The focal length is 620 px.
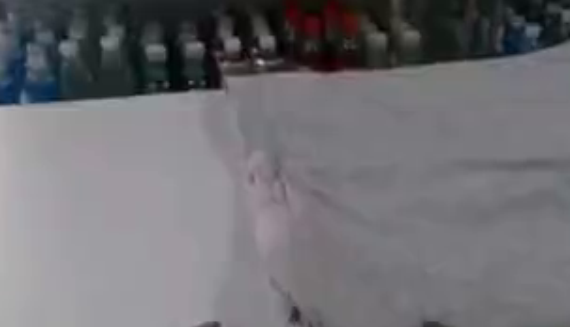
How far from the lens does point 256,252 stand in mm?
273

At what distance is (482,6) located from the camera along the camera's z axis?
1.134 m

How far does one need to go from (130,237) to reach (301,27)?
0.982m

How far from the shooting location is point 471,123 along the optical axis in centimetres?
38.7

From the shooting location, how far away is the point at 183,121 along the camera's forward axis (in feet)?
1.279

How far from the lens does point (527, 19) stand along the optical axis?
1350mm

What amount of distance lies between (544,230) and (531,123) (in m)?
0.117

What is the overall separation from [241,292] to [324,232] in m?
0.055

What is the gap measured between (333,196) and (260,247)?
5.5 centimetres

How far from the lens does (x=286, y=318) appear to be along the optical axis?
23.7 centimetres

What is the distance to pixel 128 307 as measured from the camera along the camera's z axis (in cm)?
24.2

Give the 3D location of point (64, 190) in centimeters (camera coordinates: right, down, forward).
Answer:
(-11.3, 1.4, 31.9)

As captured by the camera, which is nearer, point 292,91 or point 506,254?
point 506,254

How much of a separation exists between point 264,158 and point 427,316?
5.49 inches

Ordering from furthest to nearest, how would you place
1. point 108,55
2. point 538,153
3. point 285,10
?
point 285,10 → point 108,55 → point 538,153

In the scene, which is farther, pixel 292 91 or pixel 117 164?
pixel 292 91

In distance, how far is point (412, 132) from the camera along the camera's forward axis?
37.6 centimetres

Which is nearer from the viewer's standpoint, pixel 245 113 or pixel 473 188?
pixel 473 188

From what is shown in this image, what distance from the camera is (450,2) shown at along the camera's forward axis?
3.924 feet

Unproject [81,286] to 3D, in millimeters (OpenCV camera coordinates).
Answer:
(-84, 51, 254)

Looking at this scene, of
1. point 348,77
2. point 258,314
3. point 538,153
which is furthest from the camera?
point 348,77

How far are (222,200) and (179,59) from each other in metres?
0.943

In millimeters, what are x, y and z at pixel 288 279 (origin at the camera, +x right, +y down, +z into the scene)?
(2, 48, 256)
